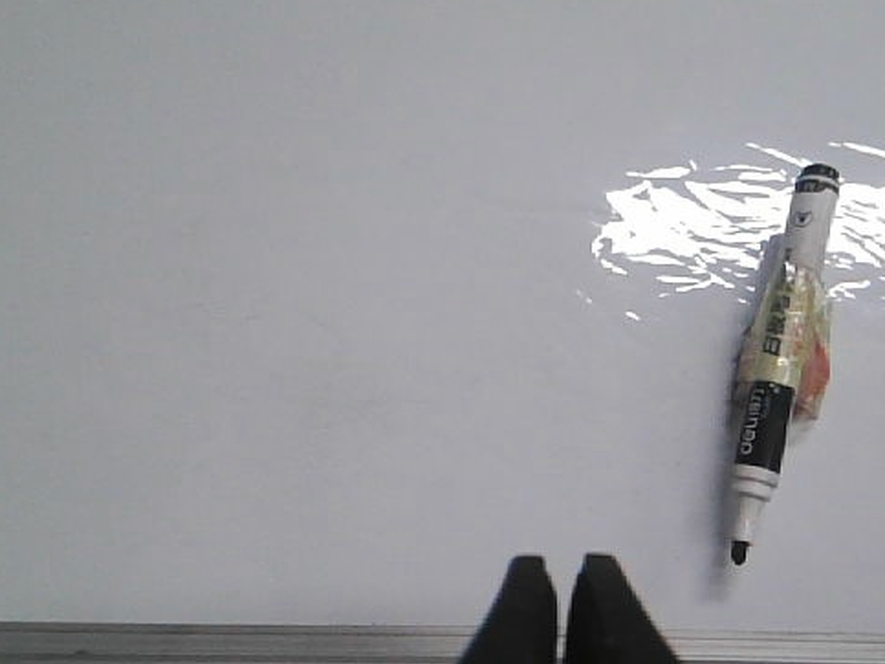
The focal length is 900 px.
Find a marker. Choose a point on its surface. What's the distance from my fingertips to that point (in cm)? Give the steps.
Where the fingertips would meet: at (560, 620), depth ≈ 11.6 cm
Marker: at (777, 373), depth ≈ 28.4 cm
Forward = object depth - fingertip depth = 28.4 - 11.6 = 16.8 cm
Right of the fingertips ≈ 6.8 cm
Down from the fingertips ≈ -3.0 cm
Straight-line distance = √(forward² + right² + down²) = √(16.8² + 6.8² + (-3.0)²) = 18.4 cm
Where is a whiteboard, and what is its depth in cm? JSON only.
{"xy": [253, 327], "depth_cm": 30.8}
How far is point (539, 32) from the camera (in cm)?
35.3
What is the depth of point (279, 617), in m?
0.277
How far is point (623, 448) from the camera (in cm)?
30.0
